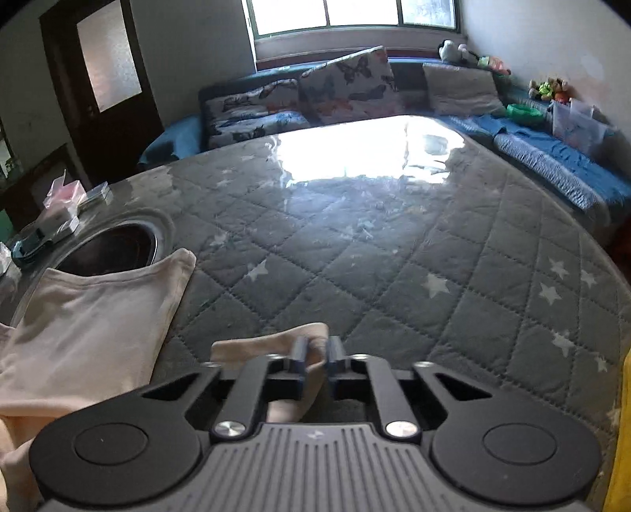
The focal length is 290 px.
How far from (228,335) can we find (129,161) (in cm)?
260.9

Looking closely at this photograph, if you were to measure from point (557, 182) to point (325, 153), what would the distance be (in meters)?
1.238

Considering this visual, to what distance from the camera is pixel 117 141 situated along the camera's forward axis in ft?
6.251

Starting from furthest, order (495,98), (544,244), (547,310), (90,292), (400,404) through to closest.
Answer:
(495,98), (90,292), (544,244), (547,310), (400,404)

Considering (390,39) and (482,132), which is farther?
(390,39)

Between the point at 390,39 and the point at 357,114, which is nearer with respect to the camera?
the point at 357,114

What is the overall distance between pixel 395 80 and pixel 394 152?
1778 millimetres

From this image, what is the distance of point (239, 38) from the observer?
148.8 centimetres

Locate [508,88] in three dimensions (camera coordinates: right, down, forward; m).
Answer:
(1.539, -1.475, 1.596)

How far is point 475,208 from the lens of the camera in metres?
0.271

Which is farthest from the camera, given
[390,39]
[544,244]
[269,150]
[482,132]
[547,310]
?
[390,39]

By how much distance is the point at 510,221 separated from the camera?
249mm

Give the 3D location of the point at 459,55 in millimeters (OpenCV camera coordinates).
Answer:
(1104, -1670, 1567)

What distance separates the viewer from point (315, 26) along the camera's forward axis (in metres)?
1.959

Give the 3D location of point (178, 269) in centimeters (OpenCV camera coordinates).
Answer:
(-13.0, -0.4, 25.7)

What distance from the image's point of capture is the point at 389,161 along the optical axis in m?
0.372

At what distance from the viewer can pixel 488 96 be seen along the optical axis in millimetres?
1553

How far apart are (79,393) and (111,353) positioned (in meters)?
0.047

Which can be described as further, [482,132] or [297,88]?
[297,88]

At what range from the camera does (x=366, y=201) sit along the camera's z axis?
11.91 inches

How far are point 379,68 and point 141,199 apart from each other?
1804 mm

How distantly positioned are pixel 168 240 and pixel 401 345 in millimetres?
275

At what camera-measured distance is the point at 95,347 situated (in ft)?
0.654
